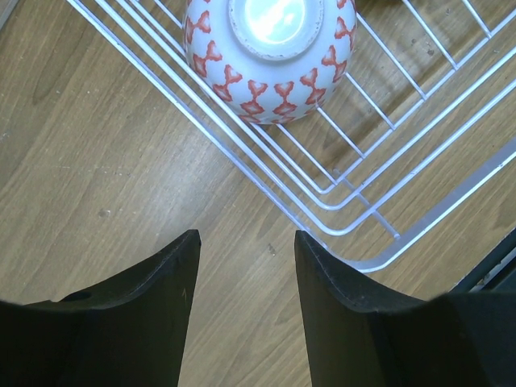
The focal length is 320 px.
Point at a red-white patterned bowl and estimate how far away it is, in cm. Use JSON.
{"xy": [272, 56], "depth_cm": 16.7}
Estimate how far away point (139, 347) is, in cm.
7.4
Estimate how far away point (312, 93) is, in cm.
19.1
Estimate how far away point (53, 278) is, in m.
0.297
